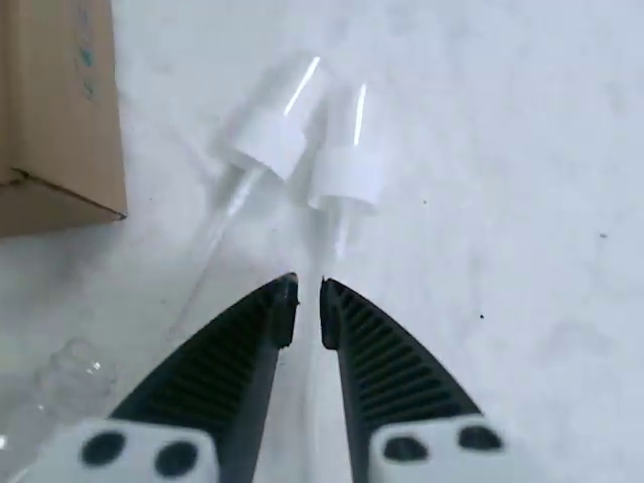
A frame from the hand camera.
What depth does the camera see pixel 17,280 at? It's roughly 156 millimetres from the lens.
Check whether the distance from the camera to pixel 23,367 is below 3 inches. No
